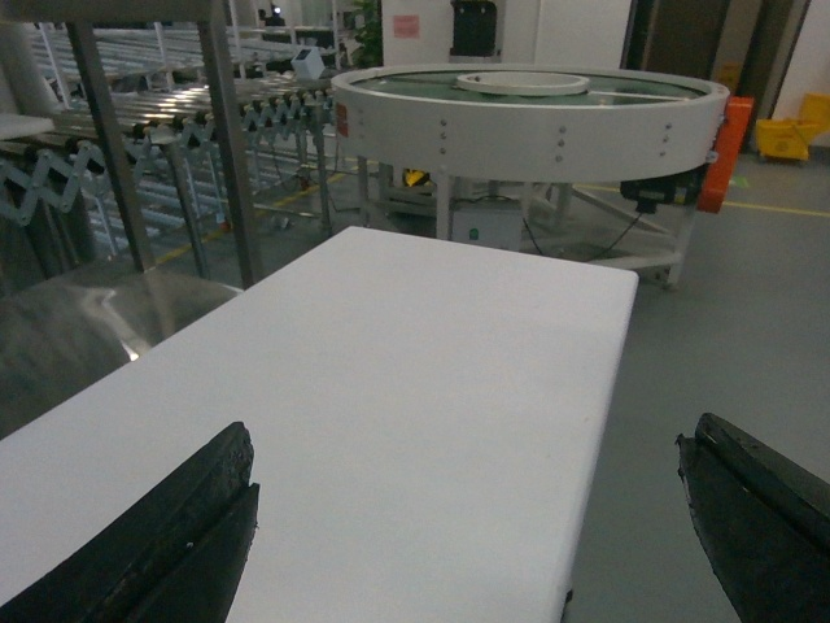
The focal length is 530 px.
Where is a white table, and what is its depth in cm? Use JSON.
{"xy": [428, 364], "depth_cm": 58.9}
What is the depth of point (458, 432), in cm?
49.1
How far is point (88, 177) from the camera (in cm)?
146.3
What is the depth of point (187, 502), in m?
0.077
